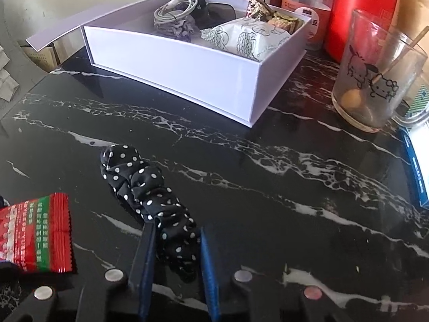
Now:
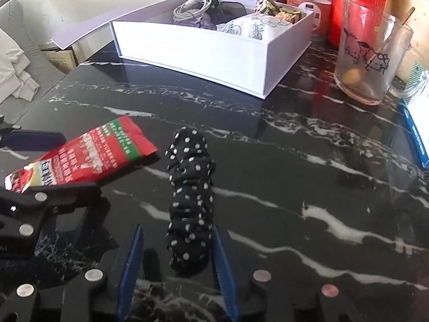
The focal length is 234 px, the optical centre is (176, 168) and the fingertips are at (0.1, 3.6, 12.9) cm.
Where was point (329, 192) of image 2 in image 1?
[316, 249]
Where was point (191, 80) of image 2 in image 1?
[168, 100]
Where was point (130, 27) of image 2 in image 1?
[102, 34]
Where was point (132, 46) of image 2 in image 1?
[104, 54]
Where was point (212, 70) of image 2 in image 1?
[192, 90]
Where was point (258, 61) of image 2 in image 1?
[246, 84]
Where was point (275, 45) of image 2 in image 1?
[268, 65]
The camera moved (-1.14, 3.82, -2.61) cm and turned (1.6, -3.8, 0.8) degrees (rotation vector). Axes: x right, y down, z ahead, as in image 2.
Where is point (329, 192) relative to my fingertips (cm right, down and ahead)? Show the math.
Same point in image 1: (316, 249)
Lens distortion: too large to triangulate
Depth by eye ≈ 14.4 cm
Right of the camera ≈ 11.2 cm
Down from the camera ≈ 1.7 cm
Offset = (right, down, depth) − fingertips = (11.2, 1.7, 14.4) − (0.1, 3.6, 12.9) = (11.1, -1.9, 1.5) cm
Between the fingers? no
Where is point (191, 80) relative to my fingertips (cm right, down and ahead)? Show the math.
Same point in image 1: (168, 100)
Lens distortion: too large to triangulate
Depth by eye ≈ 24.8 cm
Right of the camera ≈ 1.7 cm
Down from the camera ≈ -9.8 cm
Offset = (right, down, depth) − fingertips = (1.7, -9.8, 24.8) − (0.1, 3.6, 12.9) = (1.6, -13.4, 11.9) cm
Between the fingers? no
